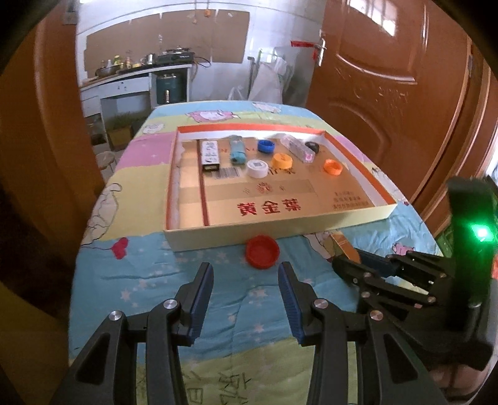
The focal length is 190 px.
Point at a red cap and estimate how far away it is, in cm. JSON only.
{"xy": [262, 251], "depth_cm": 17.4}
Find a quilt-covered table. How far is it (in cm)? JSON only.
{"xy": [130, 280], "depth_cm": 14.1}
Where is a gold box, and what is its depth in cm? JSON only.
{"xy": [342, 245], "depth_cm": 17.5}
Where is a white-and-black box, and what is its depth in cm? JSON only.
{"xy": [210, 154], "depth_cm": 26.3}
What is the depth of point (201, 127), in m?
0.299
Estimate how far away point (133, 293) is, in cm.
13.4
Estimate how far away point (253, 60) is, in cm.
149.8
